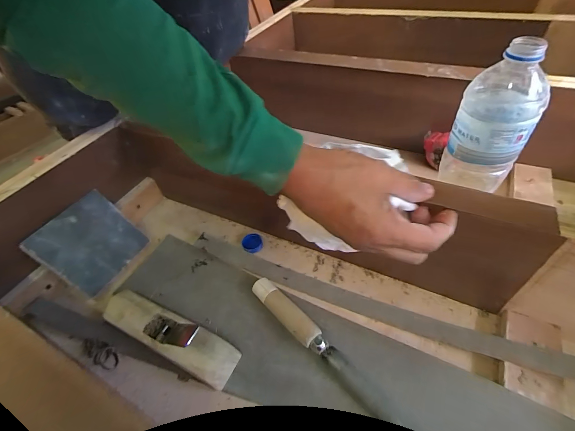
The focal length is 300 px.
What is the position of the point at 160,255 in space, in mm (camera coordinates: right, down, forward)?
(-197, 62, 463)

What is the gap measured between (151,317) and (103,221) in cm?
16.4

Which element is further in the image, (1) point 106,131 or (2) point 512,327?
(1) point 106,131

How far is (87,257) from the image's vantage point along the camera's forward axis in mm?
408

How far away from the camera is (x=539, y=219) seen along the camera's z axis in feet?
0.882

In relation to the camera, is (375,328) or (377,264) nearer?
(375,328)

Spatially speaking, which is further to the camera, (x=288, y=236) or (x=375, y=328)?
(x=288, y=236)

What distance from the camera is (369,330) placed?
36.3 centimetres

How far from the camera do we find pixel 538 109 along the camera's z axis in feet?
0.973

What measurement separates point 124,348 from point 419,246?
1.153 ft

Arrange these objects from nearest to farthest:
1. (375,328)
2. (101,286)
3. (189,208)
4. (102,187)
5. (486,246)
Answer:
(486,246) < (375,328) < (101,286) < (102,187) < (189,208)

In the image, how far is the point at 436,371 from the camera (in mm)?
313

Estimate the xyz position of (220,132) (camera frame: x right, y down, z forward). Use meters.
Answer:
(-0.054, -0.068, 0.242)

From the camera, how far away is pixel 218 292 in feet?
1.343

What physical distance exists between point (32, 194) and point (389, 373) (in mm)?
491

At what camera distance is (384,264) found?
1.378 ft

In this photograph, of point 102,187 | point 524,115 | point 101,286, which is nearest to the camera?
point 524,115

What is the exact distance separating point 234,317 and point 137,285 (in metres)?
0.156

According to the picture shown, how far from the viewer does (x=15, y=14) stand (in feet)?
0.605

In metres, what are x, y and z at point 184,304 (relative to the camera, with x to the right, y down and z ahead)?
(-0.139, 0.120, 0.402)

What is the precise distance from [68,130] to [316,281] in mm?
425

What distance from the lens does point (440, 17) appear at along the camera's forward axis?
26.52 inches

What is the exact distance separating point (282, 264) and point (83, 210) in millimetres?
288
